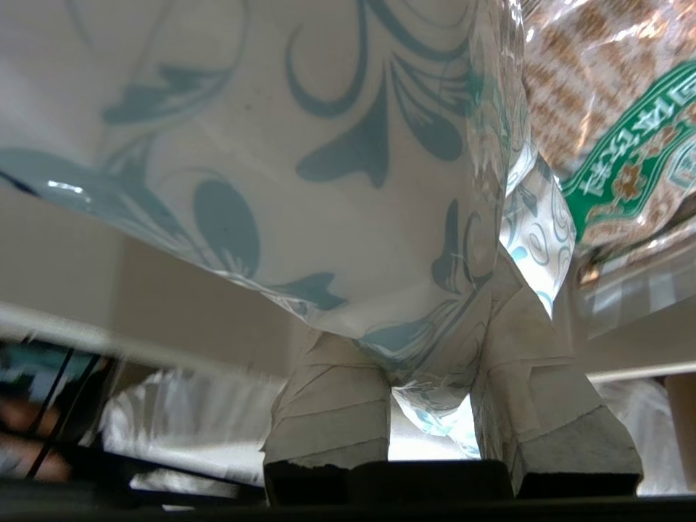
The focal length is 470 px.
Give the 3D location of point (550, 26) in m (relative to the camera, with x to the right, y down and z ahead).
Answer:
(0.091, -0.106, 0.204)

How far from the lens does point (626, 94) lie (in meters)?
0.22

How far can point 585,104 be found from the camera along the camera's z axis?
0.735ft

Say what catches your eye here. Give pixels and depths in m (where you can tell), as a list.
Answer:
- patterned tissue pack (238, 130)
- bag (673, 109): 0.223 m

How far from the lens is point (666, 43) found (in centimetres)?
19.1

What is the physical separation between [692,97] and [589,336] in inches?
7.48

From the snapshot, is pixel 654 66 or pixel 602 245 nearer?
pixel 654 66

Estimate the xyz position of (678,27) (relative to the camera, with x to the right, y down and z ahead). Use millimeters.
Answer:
(137, -97, 183)

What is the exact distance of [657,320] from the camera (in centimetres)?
31.2

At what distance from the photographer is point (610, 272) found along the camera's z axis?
0.34 metres

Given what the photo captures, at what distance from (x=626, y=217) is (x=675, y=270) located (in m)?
0.07

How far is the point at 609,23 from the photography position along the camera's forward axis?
192 mm

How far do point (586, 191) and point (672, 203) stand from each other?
0.07 metres

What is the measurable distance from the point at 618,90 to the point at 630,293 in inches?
6.90

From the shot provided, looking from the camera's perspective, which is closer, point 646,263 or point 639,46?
point 639,46

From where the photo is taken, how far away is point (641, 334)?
1.044 ft

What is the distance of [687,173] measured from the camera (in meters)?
0.26
